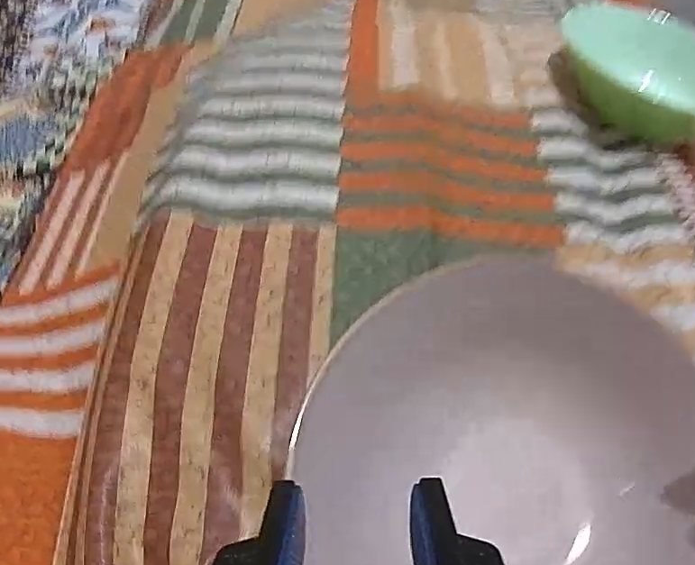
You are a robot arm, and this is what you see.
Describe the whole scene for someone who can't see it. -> A large, round, pinkish-grey dish sits on a patchwork-patterned cloth with stripes in orange, green, white, tan and brown. A smaller green bowl is at the upper right, and a different, busily patterned fabric shows at the upper left. Two dark gripper fingertips reach in from the bottom edge.
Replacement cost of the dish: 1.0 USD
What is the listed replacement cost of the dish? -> The listed replacement cost of the dish is 1.0 USD.
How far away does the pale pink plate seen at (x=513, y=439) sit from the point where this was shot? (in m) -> 0.18
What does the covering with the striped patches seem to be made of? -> Fabric, or a printed fabric-like sheet
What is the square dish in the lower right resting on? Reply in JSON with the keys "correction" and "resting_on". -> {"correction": "The dish in the lower right is round, not square.", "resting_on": "a patchwork-patterned cloth"}
